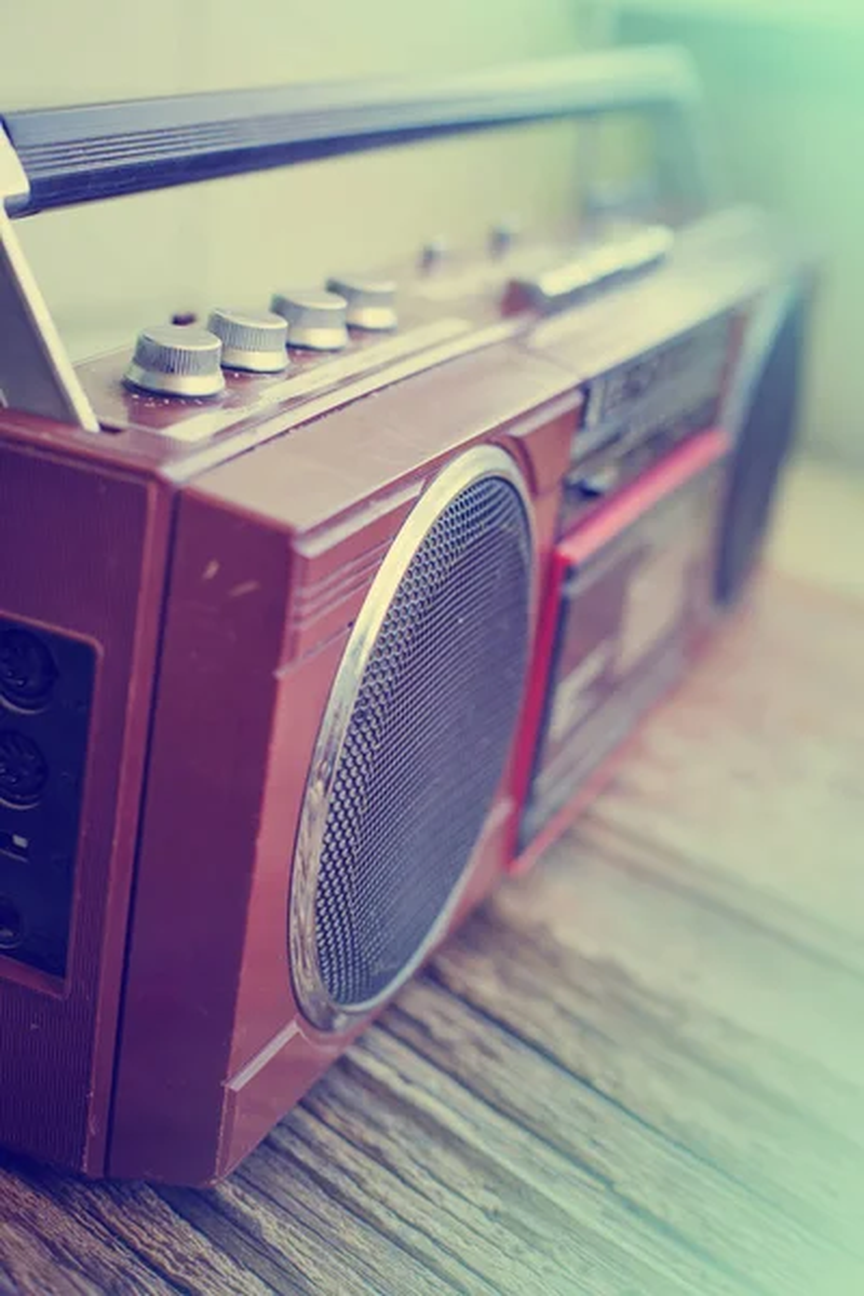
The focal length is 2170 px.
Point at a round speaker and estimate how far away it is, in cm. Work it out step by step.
Pixel: (411, 739)
Opposite edges: (329, 1029), (497, 450)
Size in pixels = sqrt((497 - 329)^2 + (1029 - 450)^2) = 603 px
Real size: about 13.0 cm
Depth = focal length * real size / size in pixels = 2170 * 13.0 / 603 = 46.8 cm
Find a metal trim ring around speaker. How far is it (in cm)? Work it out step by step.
Pixel: (342, 718)
Opposite edges: (303, 1011), (467, 450)
Size in pixels = sqrt((467 - 303)^2 + (1011 - 450)^2) = 584 px
Real size: about 11.8 cm
Depth = focal length * real size / size in pixels = 2170 * 11.8 / 584 = 43.8 cm
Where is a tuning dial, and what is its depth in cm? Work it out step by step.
Pixel: (178, 361)
Opposite edges: (132, 357), (221, 368)
Size in pixels = sqrt((221 - 132)^2 + (368 - 357)^2) = 90 px
Real size: about 1.8 cm
Depth = focal length * real size / size in pixels = 2170 * 1.8 / 90 = 43.4 cm
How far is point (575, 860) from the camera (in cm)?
61.1
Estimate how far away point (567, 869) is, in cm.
60.6
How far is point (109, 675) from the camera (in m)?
0.414
